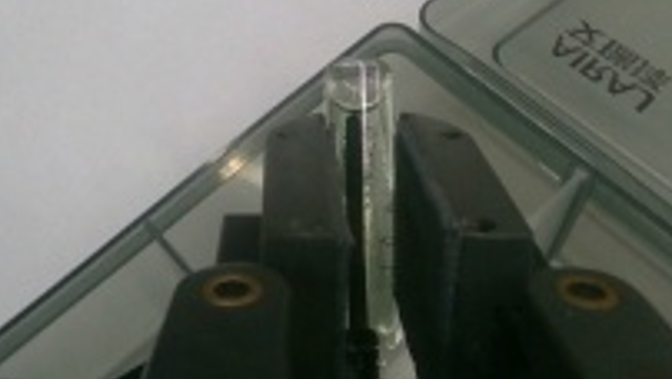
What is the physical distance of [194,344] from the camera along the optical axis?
0.210 ft

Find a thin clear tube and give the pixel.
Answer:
[364, 98]

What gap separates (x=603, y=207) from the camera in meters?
0.169

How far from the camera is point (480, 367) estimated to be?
7.9 centimetres

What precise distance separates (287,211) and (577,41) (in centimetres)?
13.5

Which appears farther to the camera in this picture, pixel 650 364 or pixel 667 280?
pixel 667 280

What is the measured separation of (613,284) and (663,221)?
0.336 ft

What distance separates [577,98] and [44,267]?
0.452 ft

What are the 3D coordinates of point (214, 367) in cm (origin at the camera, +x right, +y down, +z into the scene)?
(-1.0, 1.5, 6.1)

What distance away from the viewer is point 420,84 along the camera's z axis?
0.189 metres

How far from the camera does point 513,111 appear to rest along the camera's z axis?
0.169m

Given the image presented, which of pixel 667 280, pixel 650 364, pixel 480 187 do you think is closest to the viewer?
pixel 650 364

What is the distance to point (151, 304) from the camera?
16.7 centimetres

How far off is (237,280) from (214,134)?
4.64 inches

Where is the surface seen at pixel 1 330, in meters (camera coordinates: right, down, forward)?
(-0.078, 0.033, 0.166)

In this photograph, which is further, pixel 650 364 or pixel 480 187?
pixel 480 187

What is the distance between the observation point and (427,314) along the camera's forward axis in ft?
0.272

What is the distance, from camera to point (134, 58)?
0.200 m
